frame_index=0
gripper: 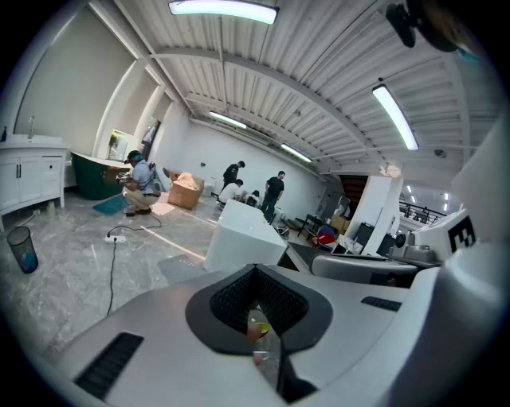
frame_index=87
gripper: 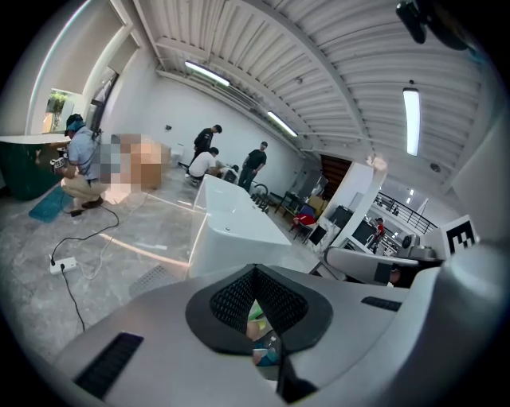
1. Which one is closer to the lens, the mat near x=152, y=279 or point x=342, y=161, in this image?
the mat near x=152, y=279
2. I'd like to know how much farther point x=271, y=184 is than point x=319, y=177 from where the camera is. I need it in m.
1.43 metres
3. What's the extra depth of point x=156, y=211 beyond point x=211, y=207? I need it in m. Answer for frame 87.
0.37 metres
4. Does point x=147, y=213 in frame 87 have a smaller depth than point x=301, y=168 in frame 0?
yes
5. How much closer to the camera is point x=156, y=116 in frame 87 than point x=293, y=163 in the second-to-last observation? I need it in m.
2.17 metres
